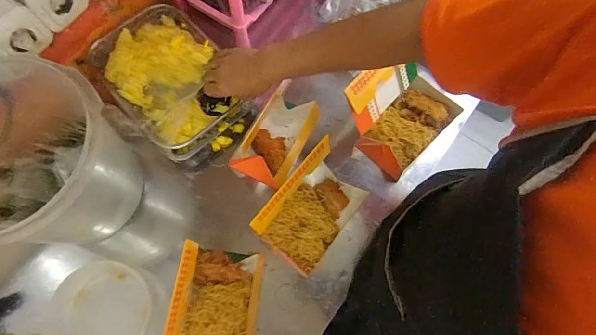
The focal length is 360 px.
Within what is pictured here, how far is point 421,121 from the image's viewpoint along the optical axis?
0.680 m

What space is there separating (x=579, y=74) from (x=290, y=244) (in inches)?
17.80

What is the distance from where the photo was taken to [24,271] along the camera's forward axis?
0.812 meters

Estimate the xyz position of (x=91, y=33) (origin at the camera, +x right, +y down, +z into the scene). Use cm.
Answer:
(-39.8, -25.8, 70.2)

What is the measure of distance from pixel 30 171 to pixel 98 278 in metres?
0.209

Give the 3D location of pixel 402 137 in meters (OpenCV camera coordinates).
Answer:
(0.191, -0.054, 0.666)

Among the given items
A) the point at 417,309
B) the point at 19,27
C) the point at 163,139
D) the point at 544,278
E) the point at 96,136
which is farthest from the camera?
the point at 163,139

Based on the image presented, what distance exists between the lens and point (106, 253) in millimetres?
739

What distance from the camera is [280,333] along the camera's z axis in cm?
60.7

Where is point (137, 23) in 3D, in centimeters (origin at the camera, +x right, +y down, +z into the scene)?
(-32.5, -29.2, 73.6)

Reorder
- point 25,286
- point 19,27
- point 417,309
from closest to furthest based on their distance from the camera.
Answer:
point 417,309
point 19,27
point 25,286

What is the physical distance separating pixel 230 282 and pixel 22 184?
0.366 metres

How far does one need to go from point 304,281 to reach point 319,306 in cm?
4.8

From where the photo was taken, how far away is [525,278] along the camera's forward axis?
234 millimetres

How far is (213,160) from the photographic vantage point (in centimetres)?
72.0

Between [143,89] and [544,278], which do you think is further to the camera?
[143,89]

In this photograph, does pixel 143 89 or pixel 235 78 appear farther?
pixel 143 89

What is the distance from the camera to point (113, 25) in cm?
74.1

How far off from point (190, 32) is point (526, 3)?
0.605m

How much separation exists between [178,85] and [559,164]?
26.89 inches

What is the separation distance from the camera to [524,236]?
0.792 ft

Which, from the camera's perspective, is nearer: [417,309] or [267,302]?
[417,309]

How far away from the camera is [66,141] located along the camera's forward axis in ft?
2.050
